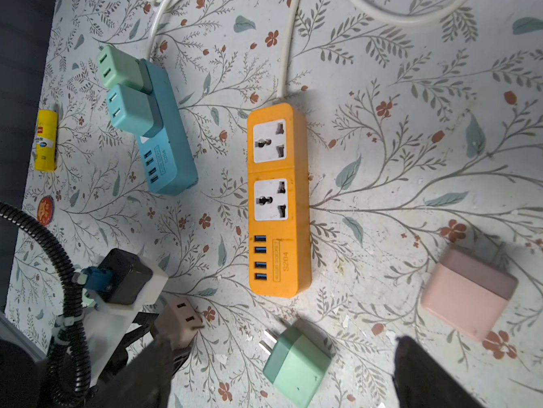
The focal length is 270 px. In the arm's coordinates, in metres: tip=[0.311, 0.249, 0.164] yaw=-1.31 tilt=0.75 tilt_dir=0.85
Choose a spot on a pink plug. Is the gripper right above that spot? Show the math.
Pink plug: pixel (469, 295)
Going straight down, the gripper lands at: (365, 281)
Gap right in the picture ≈ 0.070 m
Gap up in the picture ≈ 0.000 m
Picture right, in the arm's axes = (cos(yaw), sin(yaw)) = (cos(-1.31), sin(-1.31)) = (0.258, -0.966)
Picture up, in the arm's axes = (-sin(yaw), cos(yaw)) = (0.966, 0.258)
Move = gap right × picture right + gap up × picture up = 0.070 × (0.258, -0.966) + 0.000 × (0.966, 0.258) = (0.018, -0.068) m
Goal = tip + move = (0.311, 0.249) + (0.018, -0.068) = (0.329, 0.181) m
Length of the move = √(0.018² + (-0.068)²) = 0.070 m
Lined up (within 0.02 m)? 0.070 ≥ 0.02, so no
